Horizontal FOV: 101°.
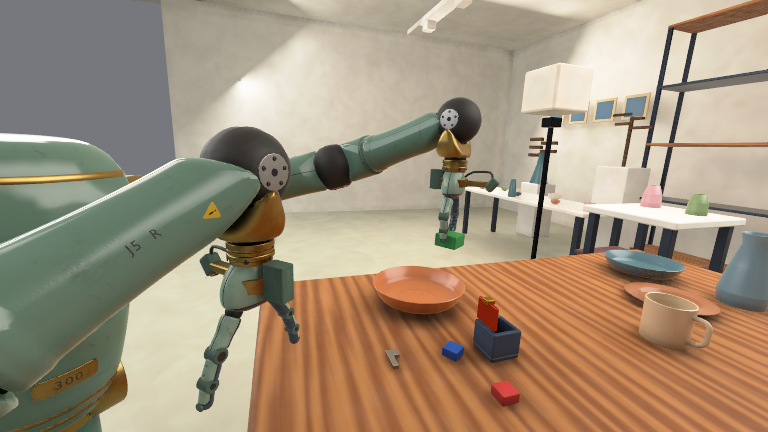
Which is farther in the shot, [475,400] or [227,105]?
[227,105]

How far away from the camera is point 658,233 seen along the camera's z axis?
4.429 m

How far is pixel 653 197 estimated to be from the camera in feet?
6.255

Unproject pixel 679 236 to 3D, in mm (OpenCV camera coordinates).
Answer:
(3881, 269, 4198)

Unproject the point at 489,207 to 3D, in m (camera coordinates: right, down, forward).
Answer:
(2.484, -0.200, 7.526)

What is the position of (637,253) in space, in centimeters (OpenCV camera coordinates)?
(102.9, 15.2, 129.8)

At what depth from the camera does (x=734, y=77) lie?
2.761m

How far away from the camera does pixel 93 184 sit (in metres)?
0.369

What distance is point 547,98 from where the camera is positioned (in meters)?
2.197

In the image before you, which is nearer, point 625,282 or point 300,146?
point 625,282

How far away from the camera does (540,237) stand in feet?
16.224

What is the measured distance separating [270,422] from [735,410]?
79.7 centimetres

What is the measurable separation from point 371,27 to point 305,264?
186.52 inches

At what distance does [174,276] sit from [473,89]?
6366 millimetres

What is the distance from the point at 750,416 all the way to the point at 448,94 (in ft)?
22.383

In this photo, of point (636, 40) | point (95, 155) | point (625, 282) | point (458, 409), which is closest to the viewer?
point (95, 155)

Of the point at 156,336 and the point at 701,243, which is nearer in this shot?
the point at 156,336

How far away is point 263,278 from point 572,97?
8.280ft

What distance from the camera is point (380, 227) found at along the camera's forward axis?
5.226m

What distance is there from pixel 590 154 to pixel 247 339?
573.6cm

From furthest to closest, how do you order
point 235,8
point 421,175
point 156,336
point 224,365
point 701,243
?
point 421,175 > point 235,8 > point 701,243 > point 156,336 > point 224,365

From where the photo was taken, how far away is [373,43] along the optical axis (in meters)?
6.010

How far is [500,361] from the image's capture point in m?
0.670
